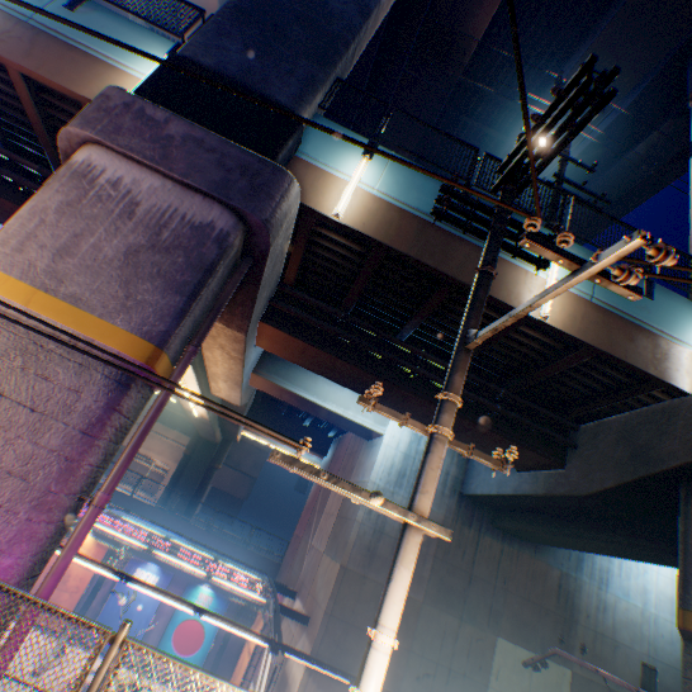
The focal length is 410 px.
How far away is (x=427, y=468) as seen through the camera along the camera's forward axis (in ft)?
13.7

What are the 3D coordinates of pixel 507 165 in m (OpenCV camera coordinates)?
(2.41, -2.72, 6.08)

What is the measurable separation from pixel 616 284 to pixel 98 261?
6.84 m

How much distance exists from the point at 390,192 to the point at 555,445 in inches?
340

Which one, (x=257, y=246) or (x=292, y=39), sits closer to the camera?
(x=257, y=246)

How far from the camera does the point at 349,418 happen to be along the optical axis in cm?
1650

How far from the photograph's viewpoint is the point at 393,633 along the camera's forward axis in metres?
3.63

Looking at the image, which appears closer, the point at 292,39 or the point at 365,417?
the point at 292,39

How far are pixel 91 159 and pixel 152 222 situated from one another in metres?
1.67

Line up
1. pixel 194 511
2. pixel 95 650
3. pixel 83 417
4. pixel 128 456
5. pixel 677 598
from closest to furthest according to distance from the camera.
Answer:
1. pixel 95 650
2. pixel 83 417
3. pixel 128 456
4. pixel 677 598
5. pixel 194 511

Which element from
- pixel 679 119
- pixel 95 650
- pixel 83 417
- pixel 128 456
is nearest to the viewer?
pixel 95 650

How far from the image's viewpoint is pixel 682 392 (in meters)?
9.49

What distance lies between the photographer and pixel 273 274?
9.48 m

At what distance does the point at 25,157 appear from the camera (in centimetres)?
1083

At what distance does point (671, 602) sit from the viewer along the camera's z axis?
1738 cm

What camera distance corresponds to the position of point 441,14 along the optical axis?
17244 mm

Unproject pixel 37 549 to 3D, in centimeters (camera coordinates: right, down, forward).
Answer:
(-411, 269, 533)

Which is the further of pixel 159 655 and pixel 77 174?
pixel 77 174

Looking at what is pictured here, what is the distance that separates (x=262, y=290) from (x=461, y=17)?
1663cm

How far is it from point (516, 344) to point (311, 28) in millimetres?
9282

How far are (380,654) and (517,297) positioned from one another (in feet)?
24.8

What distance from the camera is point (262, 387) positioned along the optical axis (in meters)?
17.4

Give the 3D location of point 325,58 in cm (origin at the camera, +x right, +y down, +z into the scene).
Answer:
(-50, -672, 916)
